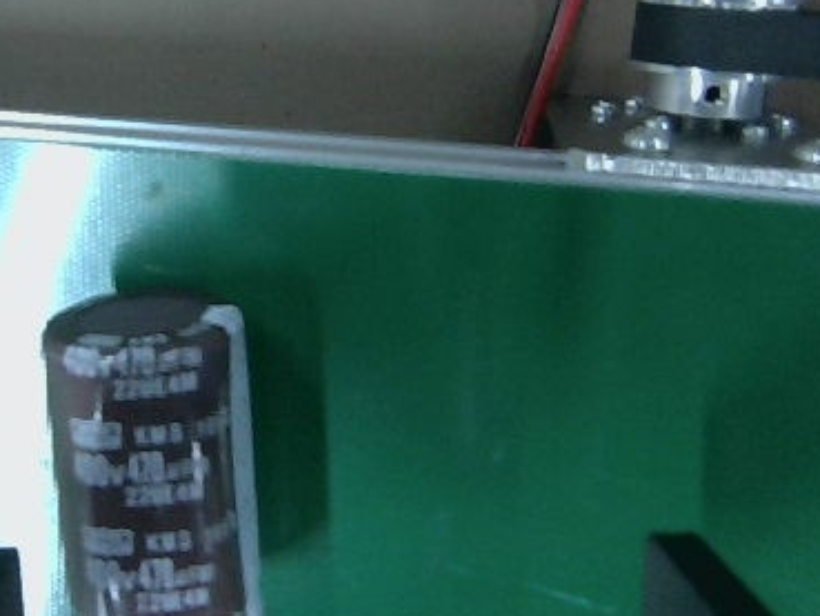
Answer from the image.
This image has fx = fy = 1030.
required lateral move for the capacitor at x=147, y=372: Left.
